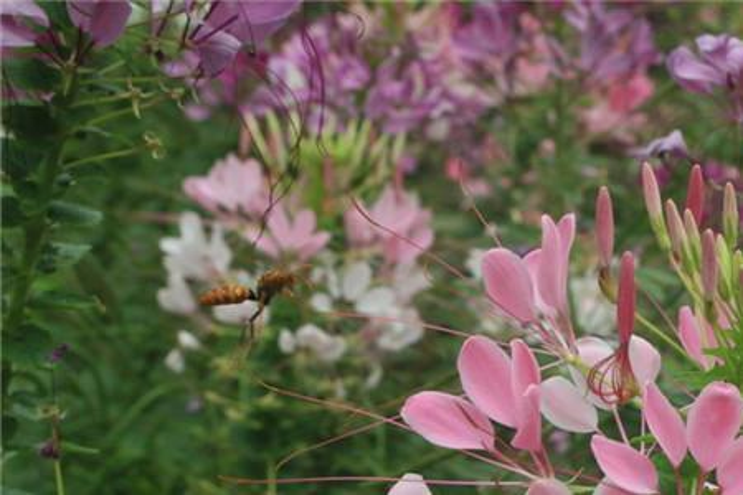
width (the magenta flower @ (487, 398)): 3 cm
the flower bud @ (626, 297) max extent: 2 cm
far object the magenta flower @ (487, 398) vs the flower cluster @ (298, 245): the flower cluster
